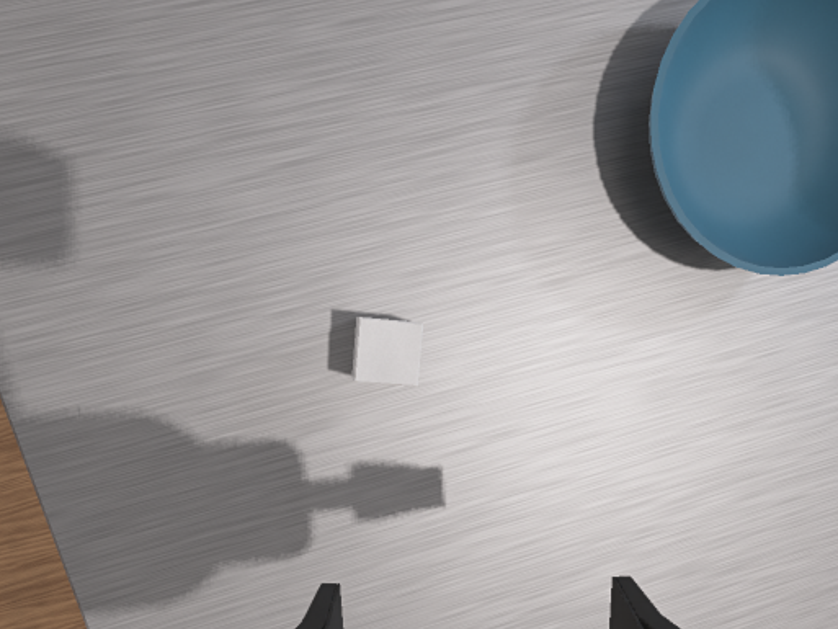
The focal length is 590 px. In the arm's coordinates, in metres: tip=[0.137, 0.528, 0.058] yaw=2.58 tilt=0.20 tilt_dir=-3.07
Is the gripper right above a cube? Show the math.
Cube: pixel (387, 352)
Spot straight below the gripper: (429, 511)
Gap right in the picture ≈ -0.017 m
Gap up in the picture ≈ 0.071 m
Picture right, in the arm's axes = (cos(yaw), sin(yaw)) = (cos(2.58), sin(2.58)) = (-0.846, 0.533)
Picture up, in the arm's axes = (-sin(yaw), cos(yaw)) = (-0.533, -0.846)
Move = gap right * picture right + gap up * picture up = -0.017 * (-0.846, 0.533) + 0.071 * (-0.533, -0.846) = (-0.023, -0.069) m
Goal = tip + move = (0.137, 0.528) + (-0.023, -0.069) = (0.114, 0.459) m
Distance to move = sqrt((-0.023)^2 + (-0.069)^2) = 0.073 m
Lined up (within 0.02 m)? 0.073 >= 0.02, so no
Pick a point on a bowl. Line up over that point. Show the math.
Bowl: pixel (784, 116)
Spot straight below the gripper: (429, 511)
Gap right in the picture ≈ 0.157 m
Gap up in the picture ≈ 0.164 m
Picture right, in the arm's axes = (cos(yaw), sin(yaw)) = (cos(2.58), sin(2.58)) = (-0.846, 0.533)
Picture up, in the arm's axes = (-sin(yaw), cos(yaw)) = (-0.533, -0.846)
Move = gap right * picture right + gap up * picture up = 0.157 * (-0.846, 0.533) + 0.164 * (-0.533, -0.846) = (-0.220, -0.055) m
Goal = tip + move = (0.137, 0.528) + (-0.220, -0.055) = (-0.083, 0.473) m
Distance to move = sqrt((-0.220)^2 + (-0.055)^2) = 0.227 m
Lined up before the move (within 0.02 m)? 0.227 >= 0.02, so no
